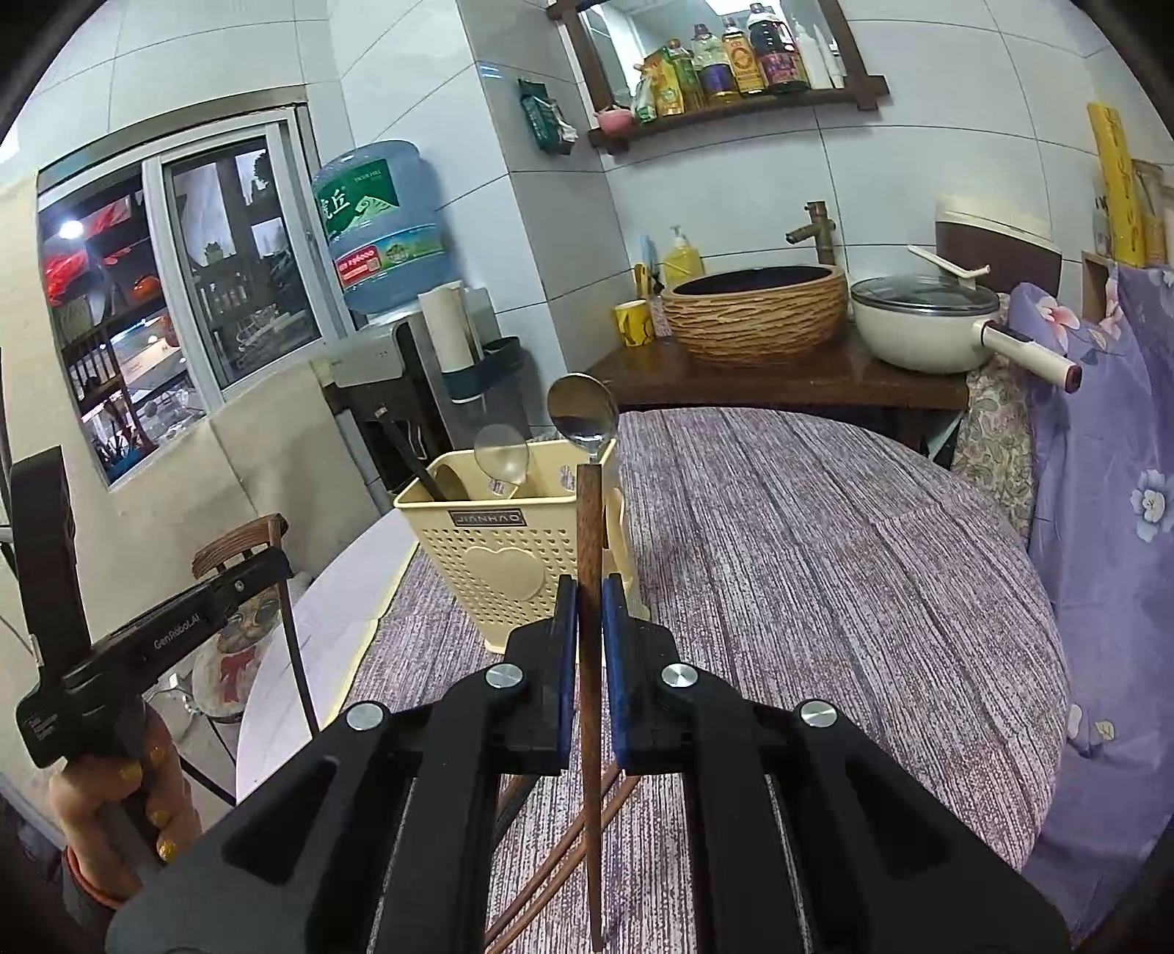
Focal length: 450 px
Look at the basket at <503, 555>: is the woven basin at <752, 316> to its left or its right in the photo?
Right.
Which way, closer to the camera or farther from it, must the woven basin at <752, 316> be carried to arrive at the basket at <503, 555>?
Closer.
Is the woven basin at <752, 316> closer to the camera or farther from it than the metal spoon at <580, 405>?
Farther.
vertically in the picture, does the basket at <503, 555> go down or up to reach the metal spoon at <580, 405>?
Up.
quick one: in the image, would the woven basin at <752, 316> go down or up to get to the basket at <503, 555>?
Down.
